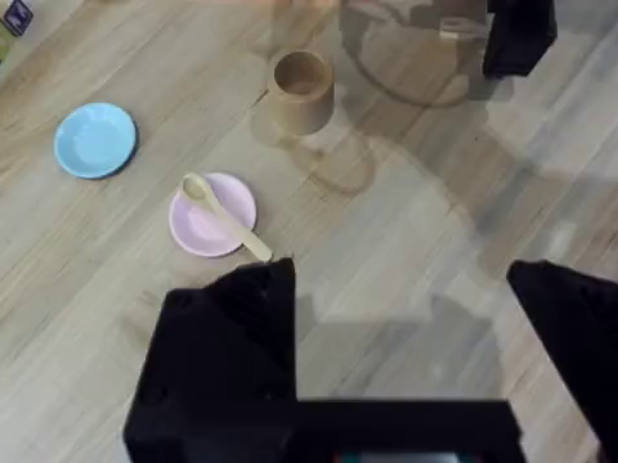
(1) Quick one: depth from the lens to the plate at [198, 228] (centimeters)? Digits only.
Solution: 42.5
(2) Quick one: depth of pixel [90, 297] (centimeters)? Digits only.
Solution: 41.5
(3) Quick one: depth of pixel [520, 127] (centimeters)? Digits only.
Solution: 44.8
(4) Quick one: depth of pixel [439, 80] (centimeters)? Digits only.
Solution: 46.4
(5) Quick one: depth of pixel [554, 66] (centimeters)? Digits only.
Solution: 46.4
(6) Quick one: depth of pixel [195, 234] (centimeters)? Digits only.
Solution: 42.2
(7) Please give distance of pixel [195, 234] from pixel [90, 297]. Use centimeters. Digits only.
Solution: 10.9
